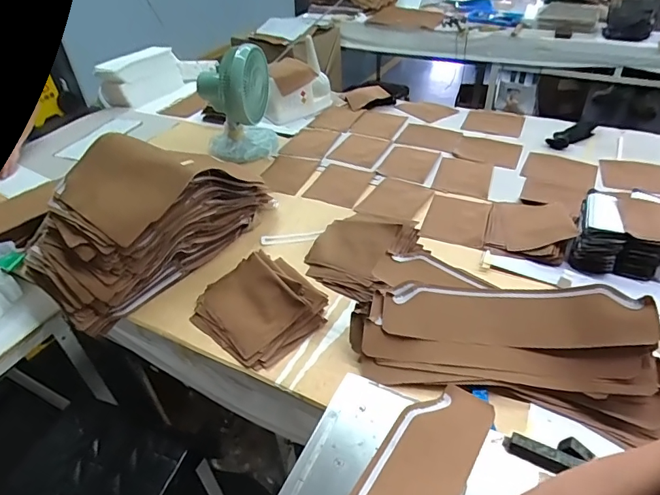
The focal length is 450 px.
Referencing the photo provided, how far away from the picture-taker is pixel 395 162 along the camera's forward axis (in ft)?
4.317

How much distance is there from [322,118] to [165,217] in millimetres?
897

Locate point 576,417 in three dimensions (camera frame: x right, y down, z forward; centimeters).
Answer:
(37.0, 25.5, 67.4)

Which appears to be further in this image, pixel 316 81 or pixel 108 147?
pixel 316 81

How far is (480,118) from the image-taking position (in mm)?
1499

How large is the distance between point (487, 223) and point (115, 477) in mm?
934

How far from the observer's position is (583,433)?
0.665 m

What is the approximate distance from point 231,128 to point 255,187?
461 mm

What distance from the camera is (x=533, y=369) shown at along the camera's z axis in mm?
704

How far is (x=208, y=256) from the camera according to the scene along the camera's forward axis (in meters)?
1.008

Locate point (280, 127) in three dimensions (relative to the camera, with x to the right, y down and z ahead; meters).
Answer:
(-0.182, -0.439, 1.639)

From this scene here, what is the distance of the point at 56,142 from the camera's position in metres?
1.675

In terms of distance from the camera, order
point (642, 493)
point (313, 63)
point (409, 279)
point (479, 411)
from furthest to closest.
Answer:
point (313, 63), point (409, 279), point (479, 411), point (642, 493)

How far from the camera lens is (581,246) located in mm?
931

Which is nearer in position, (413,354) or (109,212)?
(413,354)

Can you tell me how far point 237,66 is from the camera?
1.254 meters

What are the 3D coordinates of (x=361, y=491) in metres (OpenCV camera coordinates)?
(0.033, 0.263, 0.484)

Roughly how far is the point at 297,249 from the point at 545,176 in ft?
2.462

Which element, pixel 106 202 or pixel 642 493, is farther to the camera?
pixel 106 202

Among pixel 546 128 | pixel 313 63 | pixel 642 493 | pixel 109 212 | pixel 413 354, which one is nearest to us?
pixel 642 493

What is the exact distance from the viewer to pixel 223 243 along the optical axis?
3.403ft

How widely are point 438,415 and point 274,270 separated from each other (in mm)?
428

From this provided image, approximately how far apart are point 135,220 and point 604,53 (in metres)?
2.581
